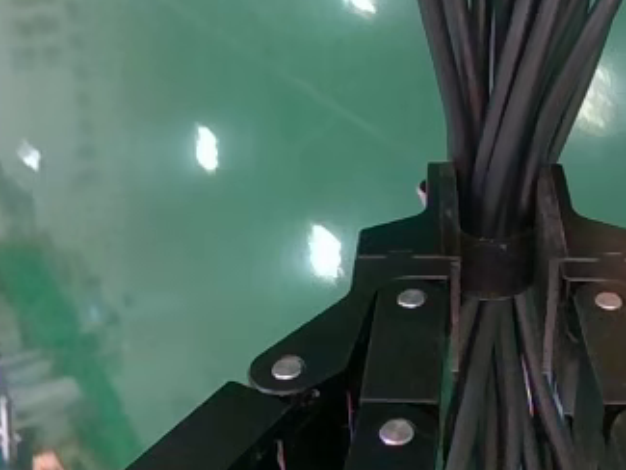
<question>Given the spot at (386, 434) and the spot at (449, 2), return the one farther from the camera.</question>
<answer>The spot at (449, 2) is deeper.</answer>
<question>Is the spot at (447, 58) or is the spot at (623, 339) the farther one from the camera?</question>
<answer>I think the spot at (447, 58).</answer>
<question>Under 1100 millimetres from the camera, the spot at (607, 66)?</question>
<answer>yes</answer>
